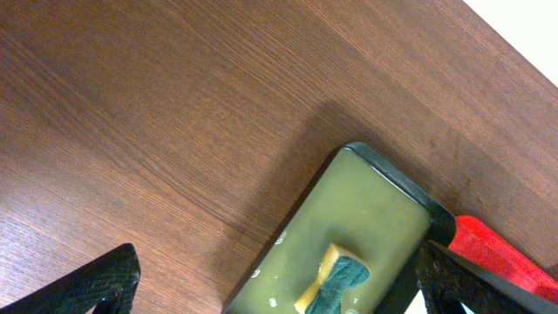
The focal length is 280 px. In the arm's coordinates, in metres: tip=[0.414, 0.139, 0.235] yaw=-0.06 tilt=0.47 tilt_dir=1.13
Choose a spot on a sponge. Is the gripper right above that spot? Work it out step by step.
Sponge: at (343, 273)
Spot straight below the gripper: (241, 181)
Offset right in the image ~ 0.119 m
Offset up in the image ~ -0.107 m
Image right, in the arm's axes = (cos(yaw), sin(yaw)) = (cos(-0.06), sin(-0.06)) = (0.998, -0.060)
Image up, in the arm's axes = (-sin(yaw), cos(yaw)) = (0.060, 0.998)
Move = offset right * image right + offset up * image up = 0.119 * (0.998, -0.060) + (-0.107) * (0.060, 0.998) = (0.112, -0.114) m
Target = tip + move = (0.414, 0.139) + (0.112, -0.114) = (0.526, 0.025) m
Length of the move = sqrt(0.112**2 + (-0.114)**2) = 0.160 m
Lined up (within 0.02 m)? 0.160 >= 0.02, so no
